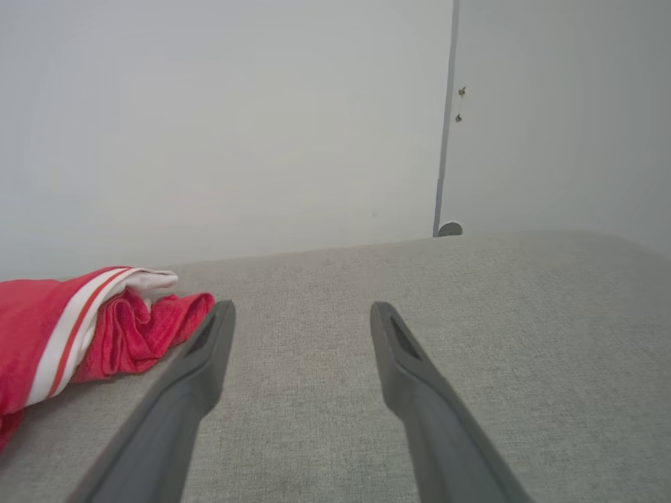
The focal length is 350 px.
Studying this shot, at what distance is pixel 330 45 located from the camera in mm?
481

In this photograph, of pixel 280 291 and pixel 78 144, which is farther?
pixel 78 144

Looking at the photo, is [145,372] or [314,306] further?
[314,306]

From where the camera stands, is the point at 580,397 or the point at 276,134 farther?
the point at 276,134

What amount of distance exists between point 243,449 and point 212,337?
0.378 ft

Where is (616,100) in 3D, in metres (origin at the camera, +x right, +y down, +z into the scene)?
(0.443, -0.237, 0.590)

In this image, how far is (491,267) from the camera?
1.091 ft

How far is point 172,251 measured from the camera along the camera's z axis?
570mm

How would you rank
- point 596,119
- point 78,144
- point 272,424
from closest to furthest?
point 272,424 → point 78,144 → point 596,119

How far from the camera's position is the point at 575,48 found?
0.549 m

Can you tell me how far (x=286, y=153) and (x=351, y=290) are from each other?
30.6 centimetres

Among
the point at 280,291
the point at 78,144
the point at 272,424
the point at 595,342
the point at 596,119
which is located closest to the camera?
the point at 272,424

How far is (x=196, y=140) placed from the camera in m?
0.505

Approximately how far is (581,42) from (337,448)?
65.9 centimetres

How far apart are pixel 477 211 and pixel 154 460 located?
0.663 m

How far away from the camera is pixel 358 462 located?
16.2 cm

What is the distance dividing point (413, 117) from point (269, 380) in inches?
17.89

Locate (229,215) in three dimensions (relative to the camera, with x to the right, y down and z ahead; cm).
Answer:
(-17.4, -6.0, 55.7)

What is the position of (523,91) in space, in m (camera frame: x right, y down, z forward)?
(0.284, -0.242, 0.566)

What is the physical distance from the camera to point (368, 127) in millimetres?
531

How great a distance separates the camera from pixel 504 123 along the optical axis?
0.584m

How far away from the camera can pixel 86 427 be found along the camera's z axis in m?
0.179

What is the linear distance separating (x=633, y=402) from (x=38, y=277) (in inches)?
31.15
